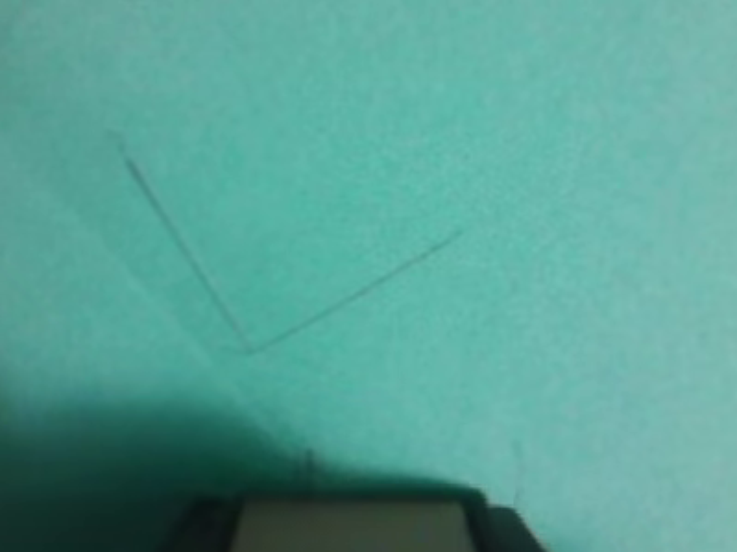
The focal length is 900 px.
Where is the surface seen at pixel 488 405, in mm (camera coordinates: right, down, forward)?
(16, 17, 119)

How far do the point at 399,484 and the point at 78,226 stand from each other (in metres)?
0.05

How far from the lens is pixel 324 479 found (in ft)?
0.39

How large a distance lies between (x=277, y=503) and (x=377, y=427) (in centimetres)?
1.6

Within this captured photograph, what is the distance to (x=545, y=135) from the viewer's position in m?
0.11

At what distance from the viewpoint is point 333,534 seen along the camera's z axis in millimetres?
107

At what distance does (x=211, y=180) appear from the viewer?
112mm

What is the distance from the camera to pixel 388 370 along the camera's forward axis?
11.7 centimetres

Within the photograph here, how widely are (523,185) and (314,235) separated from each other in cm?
2.7

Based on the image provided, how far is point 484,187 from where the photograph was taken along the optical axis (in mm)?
113

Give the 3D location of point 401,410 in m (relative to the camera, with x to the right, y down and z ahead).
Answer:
(0.004, 0.018, 0.118)

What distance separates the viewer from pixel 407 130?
0.367 feet

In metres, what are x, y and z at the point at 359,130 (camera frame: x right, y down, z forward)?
(-0.001, -0.018, 0.112)

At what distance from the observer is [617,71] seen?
11.1cm

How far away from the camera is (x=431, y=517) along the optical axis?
11.4cm

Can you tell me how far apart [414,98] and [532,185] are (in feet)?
0.06

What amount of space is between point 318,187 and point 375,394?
0.03 m

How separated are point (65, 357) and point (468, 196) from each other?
5.5cm
